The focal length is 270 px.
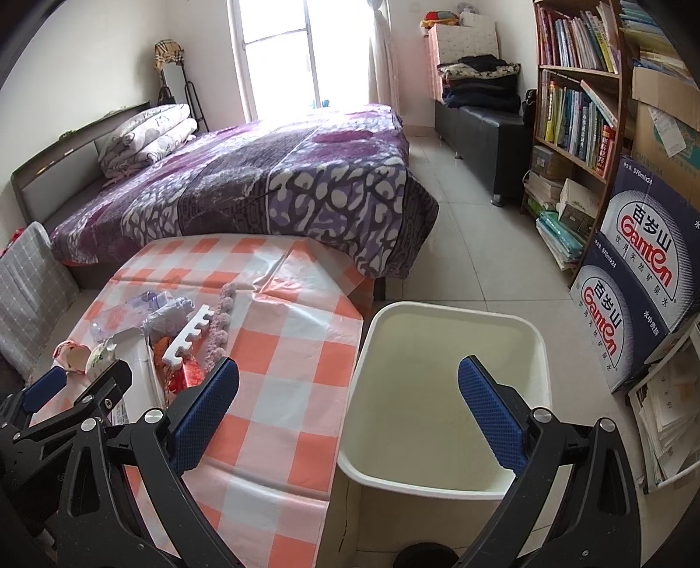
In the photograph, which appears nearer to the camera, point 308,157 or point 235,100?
point 308,157

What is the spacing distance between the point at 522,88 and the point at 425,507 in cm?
197.2

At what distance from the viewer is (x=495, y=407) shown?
0.075 m

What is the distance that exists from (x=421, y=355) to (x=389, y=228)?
25.2 cm

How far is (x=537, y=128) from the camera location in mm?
731

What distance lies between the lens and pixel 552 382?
18.40 inches

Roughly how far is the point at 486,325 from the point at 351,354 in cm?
17.8

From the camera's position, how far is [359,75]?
6.210ft

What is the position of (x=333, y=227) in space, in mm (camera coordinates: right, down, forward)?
(-33, -113, 518)

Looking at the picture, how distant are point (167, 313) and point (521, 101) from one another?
1950 mm

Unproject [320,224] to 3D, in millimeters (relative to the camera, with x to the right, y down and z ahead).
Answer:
(-59, -121, 521)

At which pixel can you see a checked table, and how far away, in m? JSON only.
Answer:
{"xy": [280, 376], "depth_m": 0.283}

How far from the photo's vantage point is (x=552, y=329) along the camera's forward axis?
573mm

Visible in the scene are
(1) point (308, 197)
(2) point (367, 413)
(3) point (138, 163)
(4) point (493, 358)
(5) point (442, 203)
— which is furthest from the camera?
(3) point (138, 163)

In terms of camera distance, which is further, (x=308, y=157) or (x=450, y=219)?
(x=450, y=219)

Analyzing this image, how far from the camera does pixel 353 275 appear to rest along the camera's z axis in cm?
55.3

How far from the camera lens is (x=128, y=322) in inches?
14.24

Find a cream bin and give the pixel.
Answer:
(442,393)

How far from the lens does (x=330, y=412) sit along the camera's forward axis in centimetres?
24.7
